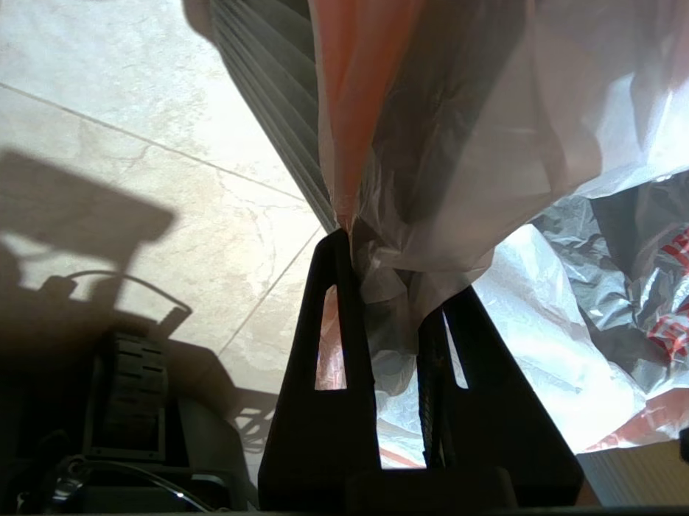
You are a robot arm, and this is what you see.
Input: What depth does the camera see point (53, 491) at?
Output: 34.5 centimetres.
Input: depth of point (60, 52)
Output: 33.4 centimetres.
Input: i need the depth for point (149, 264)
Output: 49.4 centimetres.
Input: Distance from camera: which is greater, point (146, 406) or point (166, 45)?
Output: Point (146, 406).
